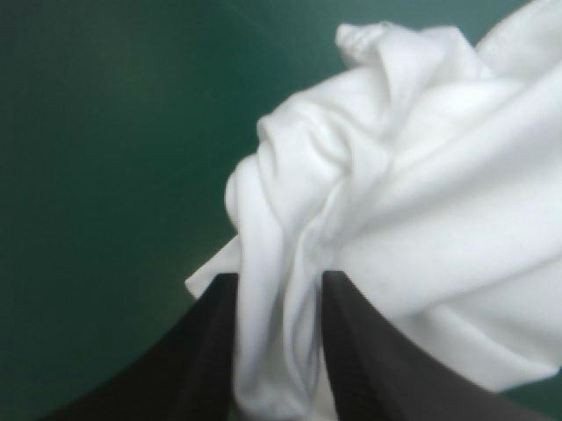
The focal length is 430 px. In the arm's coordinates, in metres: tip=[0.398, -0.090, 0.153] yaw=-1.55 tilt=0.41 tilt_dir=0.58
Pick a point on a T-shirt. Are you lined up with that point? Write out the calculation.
T-shirt: pixel (421, 175)
Where the gripper would land: (283, 302)
Error right in the image: about 0.039 m
Error up in the image: about 0.034 m
Image right, in the arm's axes = (cos(yaw), sin(yaw)) = (cos(-1.55), sin(-1.55)) = (0.021, -1.000)
Image up, in the arm's axes = (-sin(yaw), cos(yaw)) = (1.000, 0.021)
Move = error right * image right + error up * image up = 0.039 * (0.021, -1.000) + 0.034 * (1.000, 0.021) = (0.035, -0.038) m
New position = tip + move = (0.398, -0.090) + (0.035, -0.038) = (0.433, -0.128) m
Length of the move = sqrt(0.035^2 + (-0.038)^2) = 0.052 m
Lined up (within 0.02 m)? 0.052 >= 0.02, so no
